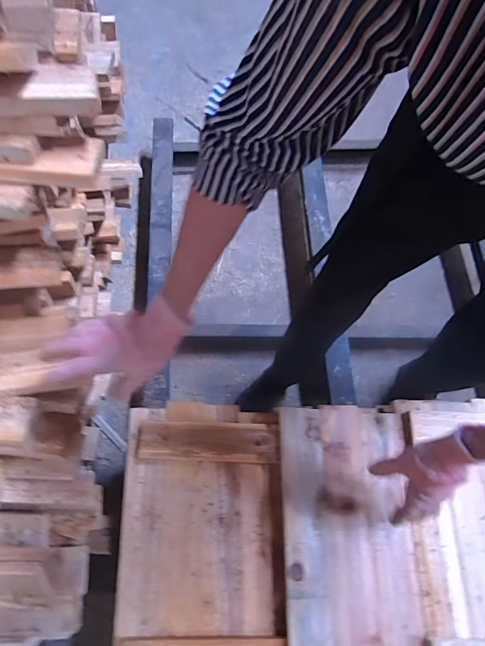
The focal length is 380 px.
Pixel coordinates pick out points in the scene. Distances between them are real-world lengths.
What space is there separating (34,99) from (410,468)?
0.638 metres

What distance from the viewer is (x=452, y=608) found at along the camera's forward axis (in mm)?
599

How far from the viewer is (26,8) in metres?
0.523

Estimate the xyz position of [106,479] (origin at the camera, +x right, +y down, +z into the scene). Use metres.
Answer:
(-0.353, 0.409, 0.898)

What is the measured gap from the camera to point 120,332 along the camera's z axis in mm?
439

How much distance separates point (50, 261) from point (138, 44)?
1.501 metres

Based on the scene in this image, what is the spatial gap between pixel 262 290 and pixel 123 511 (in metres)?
0.777

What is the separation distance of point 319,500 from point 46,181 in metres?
0.626

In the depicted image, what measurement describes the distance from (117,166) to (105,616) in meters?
1.080

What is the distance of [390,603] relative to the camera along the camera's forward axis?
58.7 cm

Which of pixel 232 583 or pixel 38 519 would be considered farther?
pixel 232 583

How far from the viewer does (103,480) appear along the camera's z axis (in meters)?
0.899

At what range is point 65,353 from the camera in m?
0.446

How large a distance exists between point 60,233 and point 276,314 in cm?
69.8

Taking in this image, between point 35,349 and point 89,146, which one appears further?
point 35,349

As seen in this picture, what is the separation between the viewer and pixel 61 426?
0.548 metres

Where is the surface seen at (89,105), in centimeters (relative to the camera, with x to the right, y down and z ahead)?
(-17.1, -23.2, 44.3)

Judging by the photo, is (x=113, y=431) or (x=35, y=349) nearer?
(x=35, y=349)

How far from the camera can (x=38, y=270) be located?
0.508 m

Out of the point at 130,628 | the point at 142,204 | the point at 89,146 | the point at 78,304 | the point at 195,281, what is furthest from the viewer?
the point at 142,204

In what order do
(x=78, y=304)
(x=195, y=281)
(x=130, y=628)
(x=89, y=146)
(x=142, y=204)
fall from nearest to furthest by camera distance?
(x=195, y=281) < (x=89, y=146) < (x=130, y=628) < (x=78, y=304) < (x=142, y=204)

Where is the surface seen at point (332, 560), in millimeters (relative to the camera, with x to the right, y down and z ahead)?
(148, 397, 603)

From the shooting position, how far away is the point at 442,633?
1.877 feet
